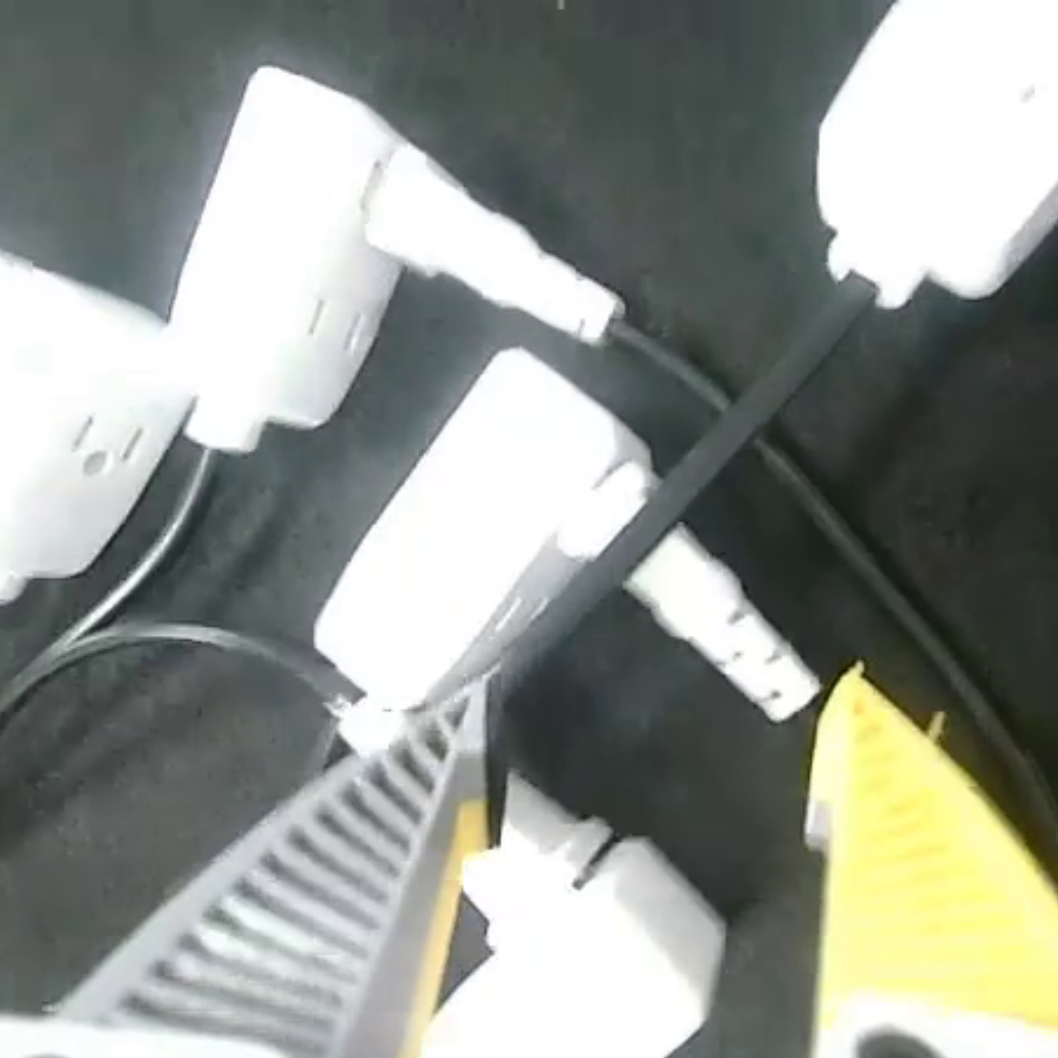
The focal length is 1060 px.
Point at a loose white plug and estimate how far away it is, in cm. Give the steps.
Location: (576, 935)
Edges: (489, 957), (708, 1009)
Span in the image = √((708 − 489)² + (1009 − 957)²) = 225 px
Physical span ≈ 3.0 cm
Distance from the camera = focal length × physical span / span in the image = 1060 × 3.0 / 225 = 14.1 cm
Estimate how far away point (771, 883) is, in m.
0.15
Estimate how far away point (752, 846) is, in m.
0.15
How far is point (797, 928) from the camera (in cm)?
14.8
